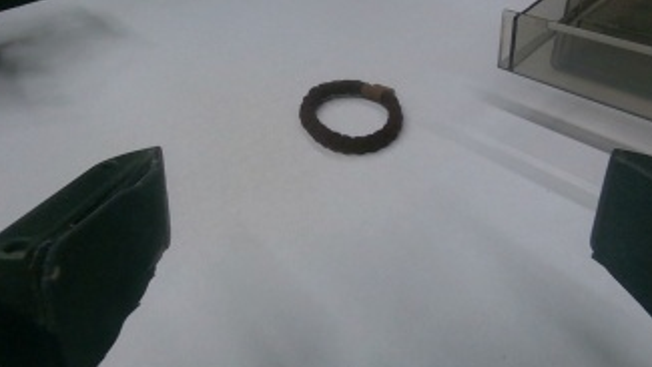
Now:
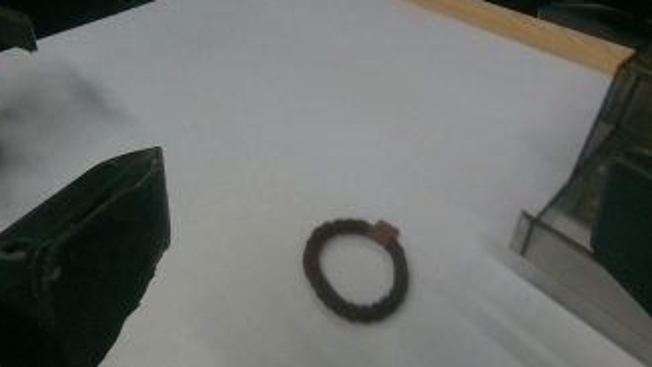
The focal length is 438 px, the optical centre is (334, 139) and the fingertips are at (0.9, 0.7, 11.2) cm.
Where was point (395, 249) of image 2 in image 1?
[389, 100]
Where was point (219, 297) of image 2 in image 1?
[218, 146]
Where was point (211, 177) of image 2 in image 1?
[214, 70]
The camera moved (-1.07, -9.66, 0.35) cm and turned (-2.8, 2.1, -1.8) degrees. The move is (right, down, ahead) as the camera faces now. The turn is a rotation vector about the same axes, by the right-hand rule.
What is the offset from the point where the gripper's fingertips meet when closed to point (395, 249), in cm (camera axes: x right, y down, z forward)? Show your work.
Same point in image 1: (389, 100)
Lens distortion: small
With the camera's turn undone = (389, 100) rotated by (2.8, -2.1, 1.8) degrees = (375, 80)
Parallax in y = 80 − 249 = -169 px
Pixels from centre = 80 − 139 = -59 px
Depth = (focal length × move down − pixels from centre × move ahead) / parallax = (438 × (-9.66) − (-59) × 0.35) / (-169) = (-4231.08 − (-20.65)) / (-169) = -4210.43 / (-169) = 24.9 cm
Right of the camera = (x − centre x) × depth / focal length = (395 − 334) × 24.9 / 438 = 3.5 cm
Down from the camera = (y − centre y) × depth / focal length = (249 − 139) × 24.9 / 438 = 6.3 cm
Offset = (right, down, depth) − fingertips = (3.5, 6.3, 24.9) − (0.9, 0.7, 11.2) = (2.6, 5.6, 13.7) cm
Between the fingers? no
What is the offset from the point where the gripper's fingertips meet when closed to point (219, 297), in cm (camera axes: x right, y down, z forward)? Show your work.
Same point in image 1: (218, 146)
Lens distortion: small
With the camera's turn undone = (218, 146) rotated by (2.8, -2.1, 1.8) degrees = (201, 121)
Parallax in y = 121 − 297 = -176 px
Pixels from centre = 121 − 139 = -18 px
Depth = (focal length × move down − pixels from centre × move ahead) / parallax = (438 × (-9.66) − (-18) × 0.35) / (-176) = (-4231.08 − (-6.3)) / (-176) = -4224.78 / (-176) = 24.0 cm
Right of the camera = (x − centre x) × depth / focal length = (219 − 334) × 24.0 / 438 = -6.3 cm
Down from the camera = (y − centre y) × depth / focal length = (297 − 139) × 24.0 / 438 = 8.7 cm
Offset = (right, down, depth) − fingertips = (-6.3, 8.7, 24.0) − (0.9, 0.7, 11.2) = (-7.2, 8.0, 12.8) cm
Between the fingers? no
